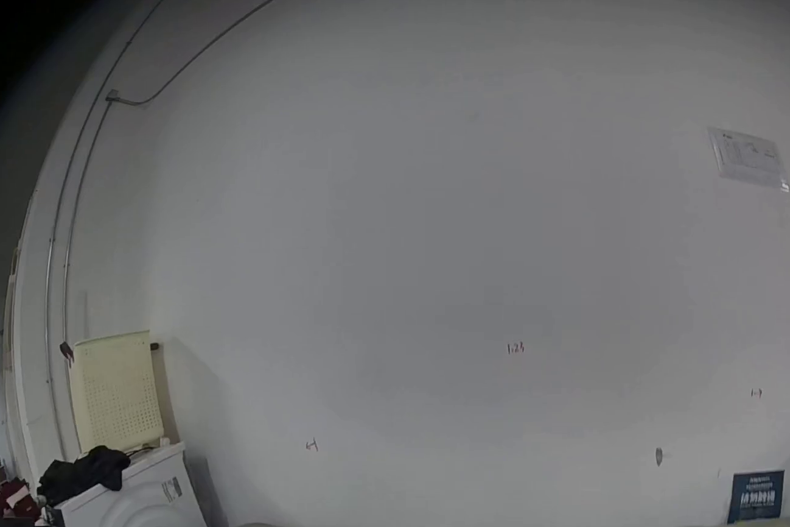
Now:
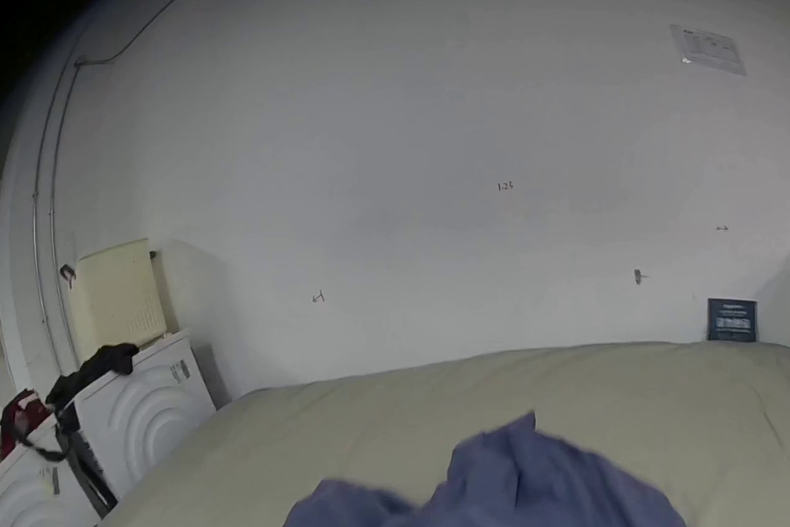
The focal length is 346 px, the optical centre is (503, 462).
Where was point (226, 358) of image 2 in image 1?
[222, 480]
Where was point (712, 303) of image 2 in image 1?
[737, 479]
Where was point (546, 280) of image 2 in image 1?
[557, 462]
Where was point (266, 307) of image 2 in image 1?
[261, 444]
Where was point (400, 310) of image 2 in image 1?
[398, 478]
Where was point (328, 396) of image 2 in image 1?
out of view
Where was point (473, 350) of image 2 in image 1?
out of view
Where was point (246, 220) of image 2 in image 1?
[242, 343]
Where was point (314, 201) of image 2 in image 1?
[309, 340]
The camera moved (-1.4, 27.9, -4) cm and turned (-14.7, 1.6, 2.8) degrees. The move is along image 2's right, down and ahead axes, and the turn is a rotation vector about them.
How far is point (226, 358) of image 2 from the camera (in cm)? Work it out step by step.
In image 1: (222, 480)
Lens distortion: too large to triangulate
Depth ≈ 107.5 cm
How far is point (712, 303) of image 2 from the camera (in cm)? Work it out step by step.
In image 1: (737, 479)
Lens distortion: too large to triangulate
Depth ≈ 83.5 cm
